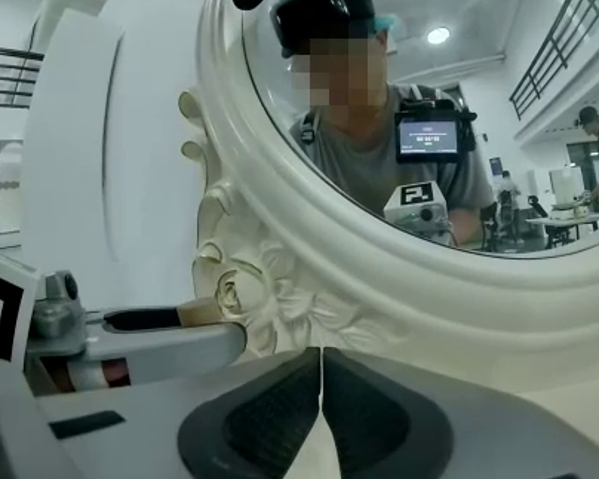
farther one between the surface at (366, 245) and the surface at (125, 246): the surface at (125, 246)
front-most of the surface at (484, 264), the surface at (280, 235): the surface at (484, 264)
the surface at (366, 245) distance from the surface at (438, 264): 4.4 centimetres
